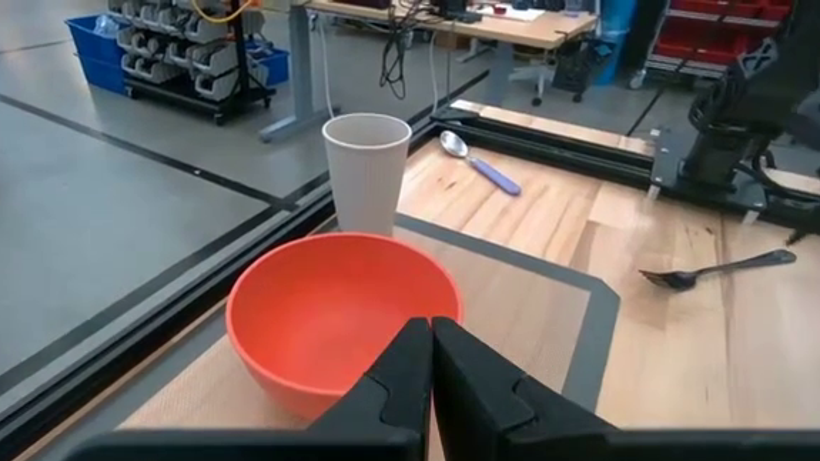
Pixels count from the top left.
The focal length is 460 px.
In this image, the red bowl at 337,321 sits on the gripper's left.
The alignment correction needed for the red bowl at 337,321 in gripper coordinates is 5.2 cm left and 10.9 cm down.
